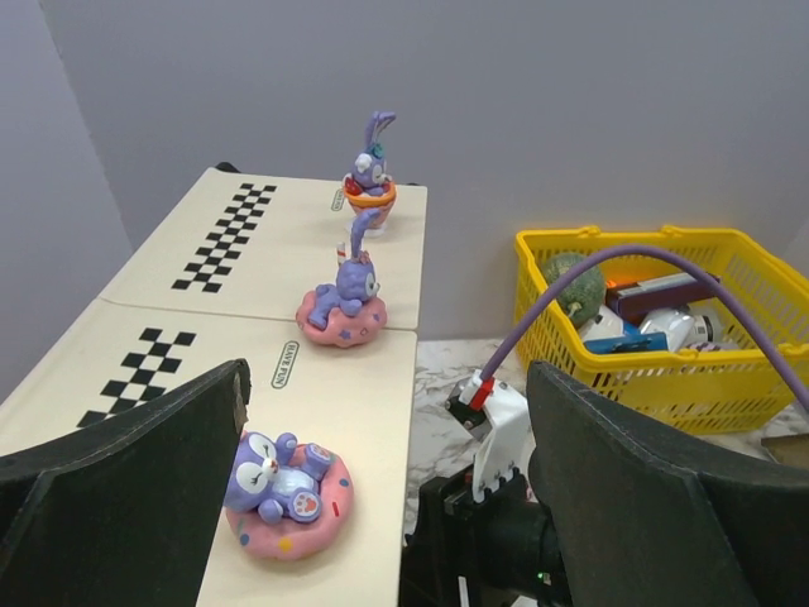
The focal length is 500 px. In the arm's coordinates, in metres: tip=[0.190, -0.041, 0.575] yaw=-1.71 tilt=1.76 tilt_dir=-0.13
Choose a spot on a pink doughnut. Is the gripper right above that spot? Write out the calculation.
Pink doughnut: at (335, 501)
Going straight down, the gripper lands at: (377, 569)
Error right in the image ≈ -0.023 m
Error up in the image ≈ 0.026 m
Image right, in the arm's axes = (cos(yaw), sin(yaw)) = (cos(-1.71), sin(-1.71)) = (-0.139, -0.990)
Image up, in the arm's axes = (-sin(yaw), cos(yaw)) = (0.990, -0.139)
Move = error right × image right + error up × image up = -0.023 × (-0.139, -0.990) + 0.026 × (0.990, -0.139) = (0.029, 0.019) m
Target = tip + move = (0.190, -0.041) + (0.029, 0.019) = (0.219, -0.022) m
Length of the move = √(0.029² + 0.019²) = 0.035 m
Lined up (within 0.02 m)? 0.035 ≥ 0.02, so no
